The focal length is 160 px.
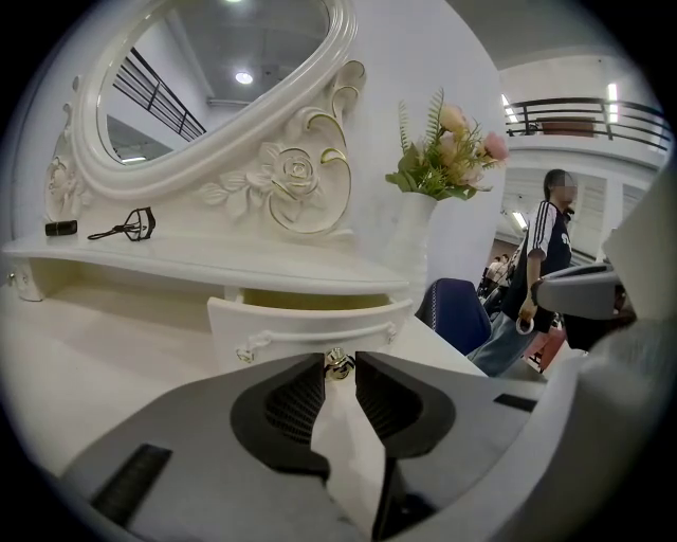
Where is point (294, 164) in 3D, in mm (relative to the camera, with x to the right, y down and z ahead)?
(-58, -137, 179)

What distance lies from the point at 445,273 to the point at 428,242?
0.15 m

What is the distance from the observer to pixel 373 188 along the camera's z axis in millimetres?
271

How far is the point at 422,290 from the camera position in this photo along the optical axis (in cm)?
23.0

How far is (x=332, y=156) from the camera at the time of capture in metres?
0.20

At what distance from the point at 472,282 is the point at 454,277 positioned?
0.17m

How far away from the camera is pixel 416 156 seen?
6.72 inches

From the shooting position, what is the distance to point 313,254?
0.20m

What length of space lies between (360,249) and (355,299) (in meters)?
0.16

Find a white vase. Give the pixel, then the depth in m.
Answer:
[416, 250], 0.217 m

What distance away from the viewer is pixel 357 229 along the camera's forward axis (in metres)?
0.28

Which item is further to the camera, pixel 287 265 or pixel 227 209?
pixel 227 209

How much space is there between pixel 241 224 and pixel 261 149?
10.6 centimetres

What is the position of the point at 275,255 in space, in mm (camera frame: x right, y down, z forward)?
(-68, -16, 163)

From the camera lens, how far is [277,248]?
0.20 m

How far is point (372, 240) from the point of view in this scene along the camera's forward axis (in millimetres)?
307

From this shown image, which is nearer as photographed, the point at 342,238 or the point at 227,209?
the point at 227,209

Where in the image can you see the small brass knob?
(339, 363)

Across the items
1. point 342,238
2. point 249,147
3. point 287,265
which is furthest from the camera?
point 342,238
